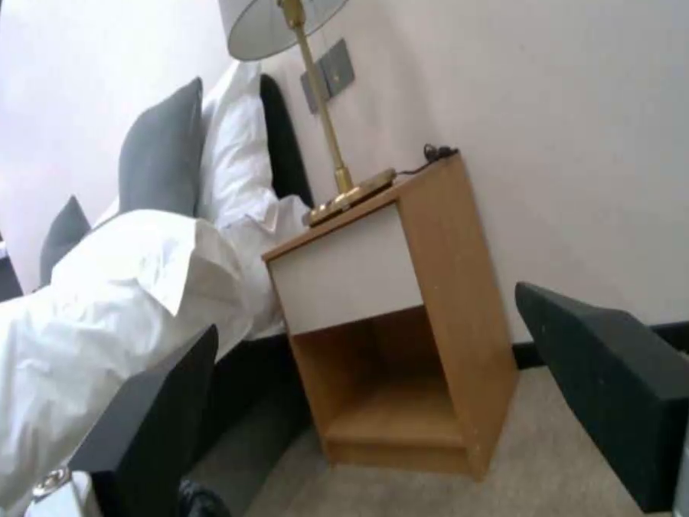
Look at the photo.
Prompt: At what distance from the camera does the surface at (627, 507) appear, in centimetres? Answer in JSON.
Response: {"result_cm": 53.1}

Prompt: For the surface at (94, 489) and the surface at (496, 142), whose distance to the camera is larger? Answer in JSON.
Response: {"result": "surface at (496, 142)"}

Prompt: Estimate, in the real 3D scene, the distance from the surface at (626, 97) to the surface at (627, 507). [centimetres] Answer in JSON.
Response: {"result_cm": 51.8}

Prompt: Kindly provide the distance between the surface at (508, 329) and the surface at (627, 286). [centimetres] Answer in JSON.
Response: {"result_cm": 24.1}

